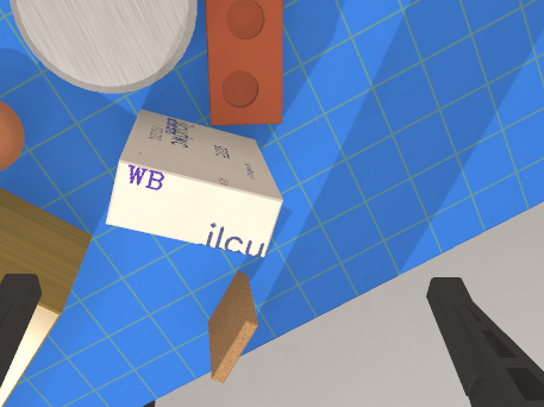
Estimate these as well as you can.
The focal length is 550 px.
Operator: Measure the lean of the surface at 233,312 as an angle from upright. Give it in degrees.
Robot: About 0°
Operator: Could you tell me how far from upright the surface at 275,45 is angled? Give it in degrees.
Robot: About 89°
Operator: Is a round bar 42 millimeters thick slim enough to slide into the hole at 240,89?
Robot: No
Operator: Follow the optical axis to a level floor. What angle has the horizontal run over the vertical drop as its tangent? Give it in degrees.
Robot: About 22°
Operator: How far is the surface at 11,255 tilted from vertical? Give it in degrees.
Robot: About 0°
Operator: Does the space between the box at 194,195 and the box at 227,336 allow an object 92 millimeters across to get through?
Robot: No
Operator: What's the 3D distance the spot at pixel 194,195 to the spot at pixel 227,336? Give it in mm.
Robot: About 122 millimeters
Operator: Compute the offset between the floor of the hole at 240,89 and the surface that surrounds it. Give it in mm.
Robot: About 7 millimeters
